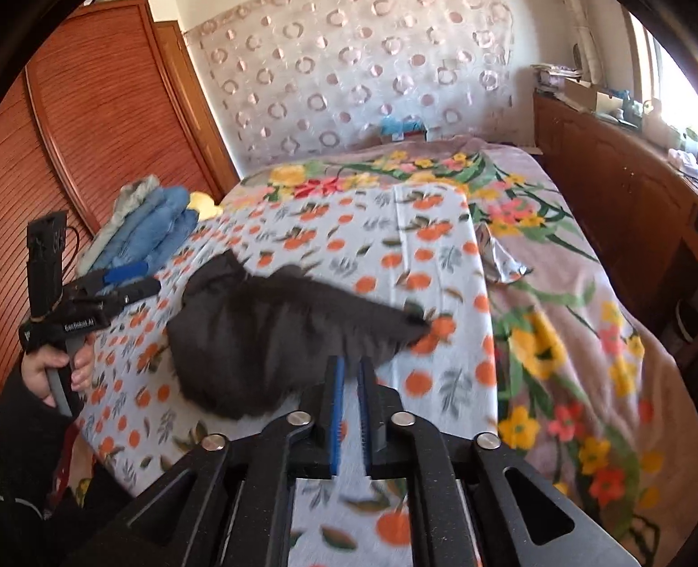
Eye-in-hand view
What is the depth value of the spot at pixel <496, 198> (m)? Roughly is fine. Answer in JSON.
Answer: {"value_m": 0.82}
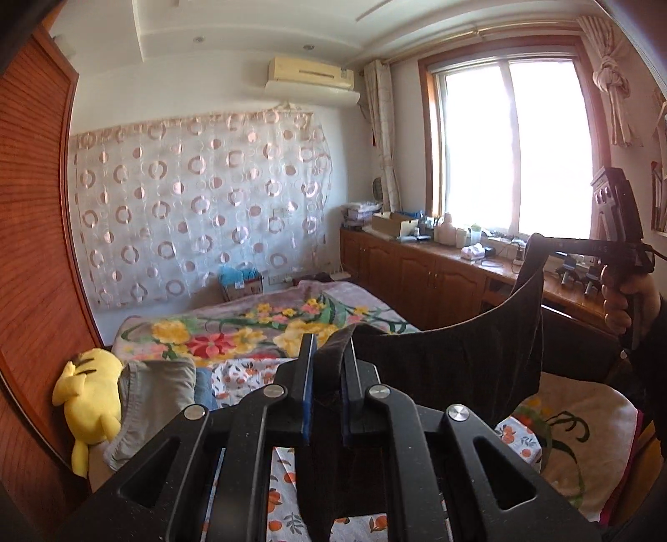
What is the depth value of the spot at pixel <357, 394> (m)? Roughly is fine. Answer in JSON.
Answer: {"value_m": 0.08}
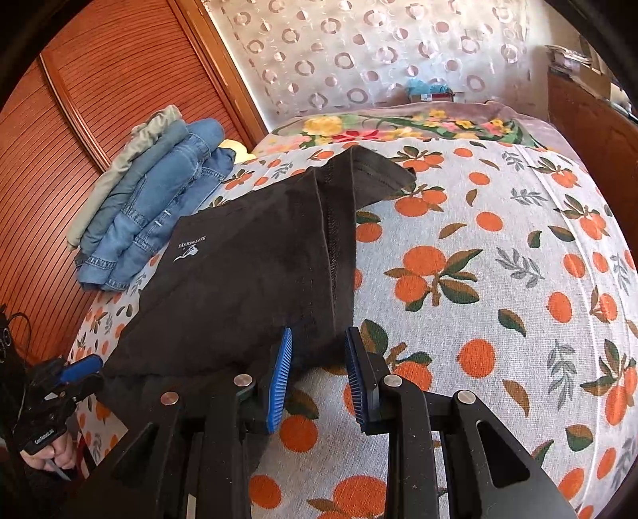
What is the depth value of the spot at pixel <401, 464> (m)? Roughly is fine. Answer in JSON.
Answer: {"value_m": 0.04}
